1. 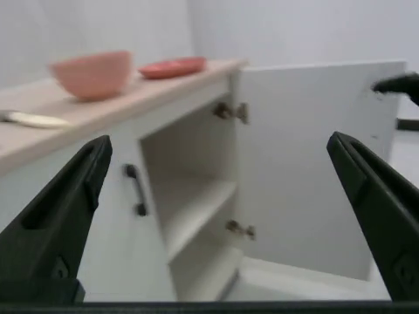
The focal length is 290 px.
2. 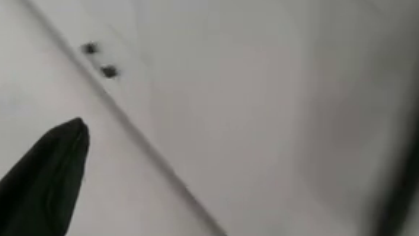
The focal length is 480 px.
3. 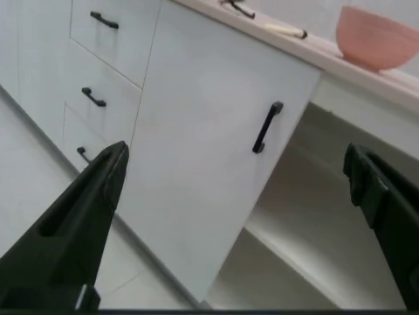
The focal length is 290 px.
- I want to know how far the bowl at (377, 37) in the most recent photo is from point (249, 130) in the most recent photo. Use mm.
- 246 millimetres
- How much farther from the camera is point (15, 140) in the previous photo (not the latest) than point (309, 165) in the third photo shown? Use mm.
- 142 millimetres
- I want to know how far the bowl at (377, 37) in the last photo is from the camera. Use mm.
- 406 millimetres
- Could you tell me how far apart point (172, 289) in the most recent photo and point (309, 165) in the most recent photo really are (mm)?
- 563 millimetres
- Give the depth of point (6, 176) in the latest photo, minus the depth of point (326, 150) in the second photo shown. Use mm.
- 693 millimetres
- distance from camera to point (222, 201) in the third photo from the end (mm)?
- 905 millimetres
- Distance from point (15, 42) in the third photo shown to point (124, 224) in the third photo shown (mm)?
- 850 millimetres
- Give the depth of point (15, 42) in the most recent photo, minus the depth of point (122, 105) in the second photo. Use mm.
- 276 millimetres
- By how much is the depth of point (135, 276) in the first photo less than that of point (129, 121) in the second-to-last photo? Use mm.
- 456 millimetres
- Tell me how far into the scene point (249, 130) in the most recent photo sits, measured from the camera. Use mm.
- 529 millimetres
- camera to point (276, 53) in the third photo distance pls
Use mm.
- 458 millimetres
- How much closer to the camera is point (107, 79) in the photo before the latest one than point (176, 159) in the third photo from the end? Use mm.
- 155 millimetres
